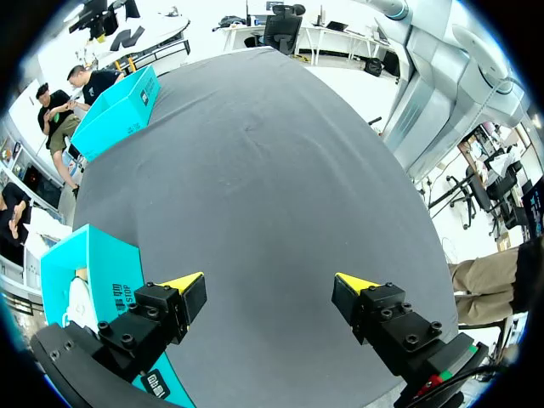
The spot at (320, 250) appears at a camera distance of 29.5 centimetres.
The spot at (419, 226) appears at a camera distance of 31.2 centimetres.
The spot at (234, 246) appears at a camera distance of 29.7 centimetres.
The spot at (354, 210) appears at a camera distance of 32.7 centimetres.
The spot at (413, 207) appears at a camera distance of 33.1 centimetres.
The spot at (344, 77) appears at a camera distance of 205.6 centimetres.
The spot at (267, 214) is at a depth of 32.2 centimetres.
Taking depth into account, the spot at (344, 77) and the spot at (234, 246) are 298.2 centimetres apart.
